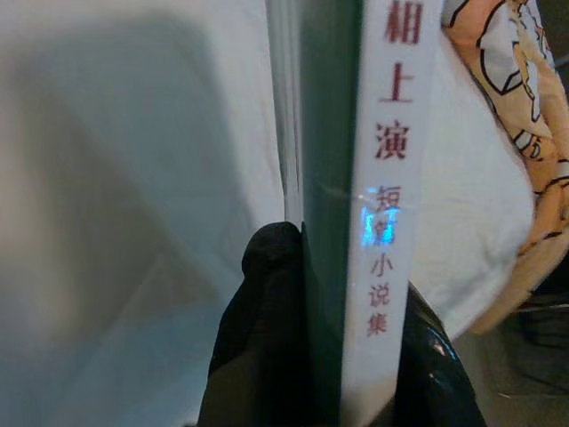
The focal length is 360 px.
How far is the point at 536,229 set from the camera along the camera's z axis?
0.640 meters

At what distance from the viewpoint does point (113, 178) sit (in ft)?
0.538

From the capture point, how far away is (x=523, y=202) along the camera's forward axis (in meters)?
0.593

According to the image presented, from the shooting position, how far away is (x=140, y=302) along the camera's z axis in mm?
159

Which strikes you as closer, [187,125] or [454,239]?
[187,125]

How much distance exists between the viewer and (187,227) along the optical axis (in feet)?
0.596

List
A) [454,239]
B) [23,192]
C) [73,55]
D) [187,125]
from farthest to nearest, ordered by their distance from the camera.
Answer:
[454,239] → [187,125] → [73,55] → [23,192]

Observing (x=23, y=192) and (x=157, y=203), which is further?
(x=157, y=203)

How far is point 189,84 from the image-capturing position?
0.206 meters

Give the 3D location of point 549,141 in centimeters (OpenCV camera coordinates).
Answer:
(46.1, -12.7, 63.0)

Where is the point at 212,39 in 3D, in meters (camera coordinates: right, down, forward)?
(-0.048, -0.110, 0.227)

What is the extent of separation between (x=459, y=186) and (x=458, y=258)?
0.303 feet

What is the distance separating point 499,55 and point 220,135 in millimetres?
526

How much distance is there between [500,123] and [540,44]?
0.719 ft

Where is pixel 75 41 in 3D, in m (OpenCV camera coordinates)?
(-0.101, -0.082, 0.169)

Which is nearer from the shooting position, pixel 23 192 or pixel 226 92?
pixel 23 192

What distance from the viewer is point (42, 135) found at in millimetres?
150

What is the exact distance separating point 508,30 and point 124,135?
1.948ft

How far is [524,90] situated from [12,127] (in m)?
0.661

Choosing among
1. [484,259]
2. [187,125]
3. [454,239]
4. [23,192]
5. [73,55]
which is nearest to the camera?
[23,192]

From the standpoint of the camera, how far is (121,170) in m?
0.167

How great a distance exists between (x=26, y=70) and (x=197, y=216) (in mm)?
96

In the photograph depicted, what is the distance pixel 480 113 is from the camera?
54.6 cm
